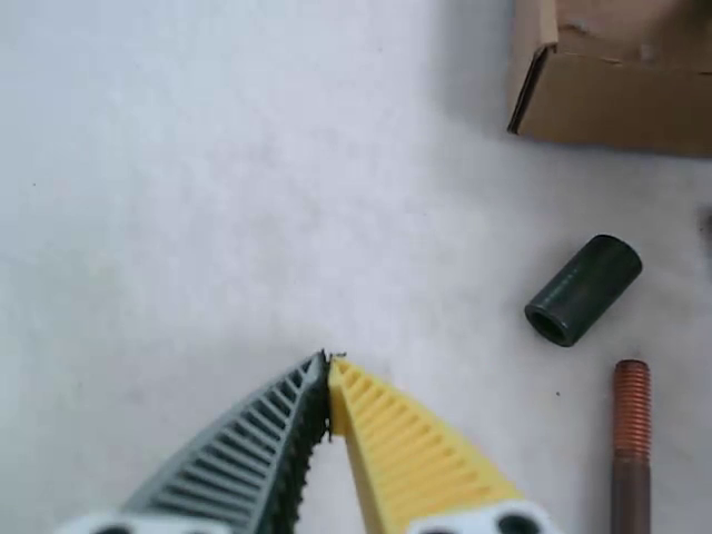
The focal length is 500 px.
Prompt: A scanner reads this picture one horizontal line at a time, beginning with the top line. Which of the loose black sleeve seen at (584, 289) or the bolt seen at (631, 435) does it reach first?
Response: The loose black sleeve.

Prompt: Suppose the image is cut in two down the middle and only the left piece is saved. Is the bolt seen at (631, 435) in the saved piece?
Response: No.

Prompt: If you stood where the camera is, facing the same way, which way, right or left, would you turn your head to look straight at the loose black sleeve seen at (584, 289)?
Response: Right.

